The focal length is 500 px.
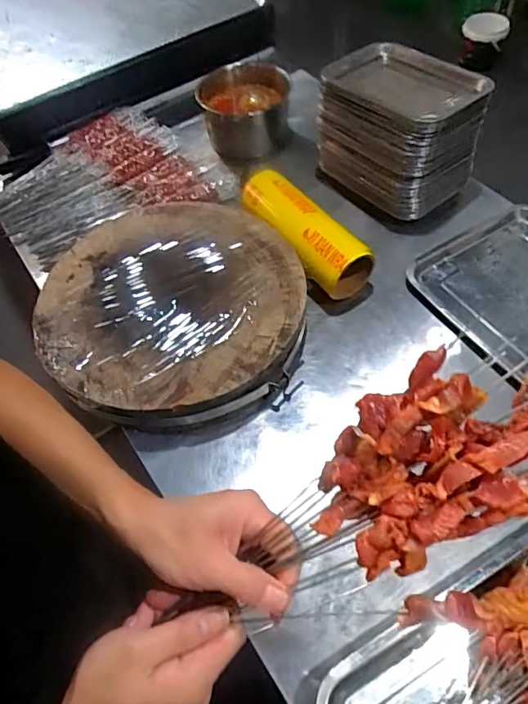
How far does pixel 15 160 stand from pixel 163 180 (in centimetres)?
35.9

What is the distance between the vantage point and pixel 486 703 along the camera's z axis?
0.492 metres

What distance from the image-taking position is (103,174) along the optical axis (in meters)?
0.980

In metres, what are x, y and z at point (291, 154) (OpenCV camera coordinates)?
(0.060, -0.431, 1.090)

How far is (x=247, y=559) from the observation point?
0.318 meters

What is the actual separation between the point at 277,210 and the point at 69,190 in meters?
0.454

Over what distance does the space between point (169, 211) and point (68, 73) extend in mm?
512

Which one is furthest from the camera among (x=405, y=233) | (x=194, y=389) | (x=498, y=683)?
(x=405, y=233)

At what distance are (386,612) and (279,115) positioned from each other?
0.902 meters

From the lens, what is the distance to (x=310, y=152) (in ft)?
3.499

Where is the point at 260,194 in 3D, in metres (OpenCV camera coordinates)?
(-0.006, -0.265, 0.841)

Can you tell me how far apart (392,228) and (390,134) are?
170 mm

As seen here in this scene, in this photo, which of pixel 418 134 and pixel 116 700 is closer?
pixel 116 700

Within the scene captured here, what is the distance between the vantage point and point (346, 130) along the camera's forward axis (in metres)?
0.845

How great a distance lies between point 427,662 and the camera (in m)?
0.525

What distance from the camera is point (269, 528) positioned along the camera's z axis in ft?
1.046

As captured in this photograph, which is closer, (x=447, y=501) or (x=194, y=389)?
(x=447, y=501)

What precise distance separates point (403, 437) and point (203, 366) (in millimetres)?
411

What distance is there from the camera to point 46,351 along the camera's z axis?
0.696 metres

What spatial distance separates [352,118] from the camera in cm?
83.7

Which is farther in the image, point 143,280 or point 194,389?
point 143,280

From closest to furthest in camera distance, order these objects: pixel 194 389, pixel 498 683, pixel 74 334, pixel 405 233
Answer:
1. pixel 498 683
2. pixel 194 389
3. pixel 74 334
4. pixel 405 233

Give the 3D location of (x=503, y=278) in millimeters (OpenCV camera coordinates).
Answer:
(384, -118, 799)
